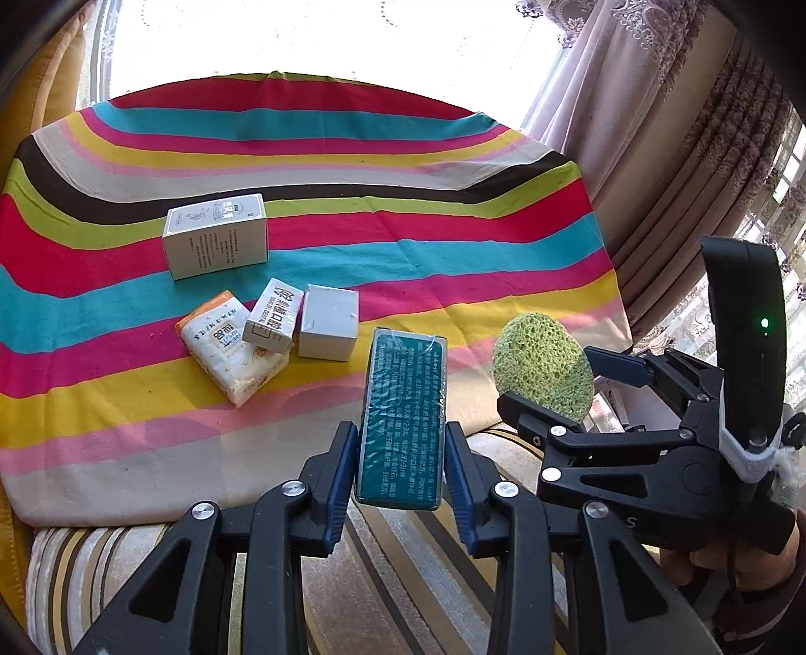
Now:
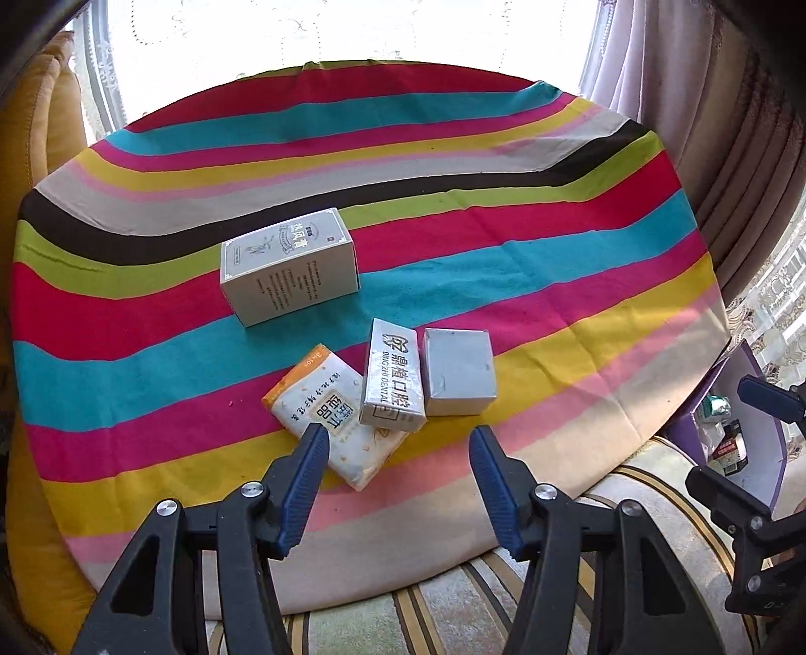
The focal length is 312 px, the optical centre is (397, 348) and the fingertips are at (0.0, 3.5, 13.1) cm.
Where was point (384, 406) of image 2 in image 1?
[260, 325]
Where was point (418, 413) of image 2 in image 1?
[285, 335]
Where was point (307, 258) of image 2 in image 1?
[229, 226]
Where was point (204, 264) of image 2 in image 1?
[151, 231]
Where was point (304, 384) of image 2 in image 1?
[208, 314]
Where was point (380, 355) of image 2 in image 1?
[268, 298]
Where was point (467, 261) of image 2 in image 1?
[364, 250]
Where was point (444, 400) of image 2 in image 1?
[311, 335]
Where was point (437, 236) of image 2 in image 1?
[344, 230]
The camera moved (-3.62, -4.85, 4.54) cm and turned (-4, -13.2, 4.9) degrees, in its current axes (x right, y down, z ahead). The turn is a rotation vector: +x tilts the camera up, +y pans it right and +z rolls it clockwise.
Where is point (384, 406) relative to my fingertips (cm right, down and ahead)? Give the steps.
Match in image 1: (260, 325)
Lens distortion: small
Corrected for the turn = (260, 325) rotated by (4, 13.2, -4.9) degrees = (336, 313)
Disparity in y = 313 - 406 = -93 px
Pixels from centre = 313 - 348 = -35 px
Depth = (focal length * move down - pixels from centre * move ahead) / disparity = (312 * (-4.85) - (-35) * 4.54) / (-93) = (-1513.2 - (-158.9)) / (-93) = -1354.3 / (-93) = 14.6 cm
Right of the camera = (x - centre x) * depth / focal length = (384 - 397) * 14.6 / 312 = -0.6 cm
Down from the camera = (y - centre y) * depth / focal length = (406 - 348) * 14.6 / 312 = 2.7 cm
From the fingertips = (right, down, depth) - fingertips = (-0.6, 2.7, 14.6) - (0.0, 3.5, 13.1) = (-0.6, -0.8, 1.5) cm
Is that point where the fingertips would close? no
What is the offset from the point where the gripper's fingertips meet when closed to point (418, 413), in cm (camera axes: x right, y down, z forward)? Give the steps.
Match in image 1: (285, 335)
Lens distortion: small
Corrected for the turn = (285, 335) rotated by (4, 13.2, -4.9) degrees = (359, 320)
Disparity in y = 320 - 413 = -93 px
Pixels from centre = 320 - 348 = -28 px
Depth = (focal length * move down - pixels from centre * move ahead) / disparity = (312 * (-4.85) - (-28) * 4.54) / (-93) = (-1513.2 - (-127.12)) / (-93) = -1386.08 / (-93) = 14.9 cm
Right of the camera = (x - centre x) * depth / focal length = (418 - 397) * 14.9 / 312 = 1.0 cm
Down from the camera = (y - centre y) * depth / focal length = (413 - 348) * 14.9 / 312 = 3.1 cm
From the fingertips = (right, down, depth) - fingertips = (1.0, 3.1, 14.9) - (0.0, 3.5, 13.1) = (1.0, -0.4, 1.8) cm
Is that point where the fingertips would close? no
